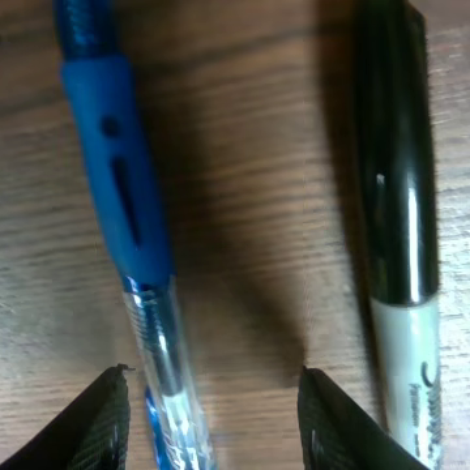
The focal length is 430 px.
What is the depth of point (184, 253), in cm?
8.9
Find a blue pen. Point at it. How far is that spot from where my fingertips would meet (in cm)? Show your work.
Where the fingertips would meet: pixel (214, 389), depth ≈ 9.5 cm
Blue pen: pixel (95, 73), depth ≈ 6.7 cm
Forward = object depth - fingertip depth = 6.7 - 9.5 = -2.8 cm
Right of the fingertips ≈ -1.9 cm
Down from the fingertips ≈ -6.0 cm
Straight-line distance = √(forward² + right² + down²) = √((-2.8)² + (-1.9)² + (-6.0)²) = 6.9 cm
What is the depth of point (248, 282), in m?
0.091
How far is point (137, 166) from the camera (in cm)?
7.3
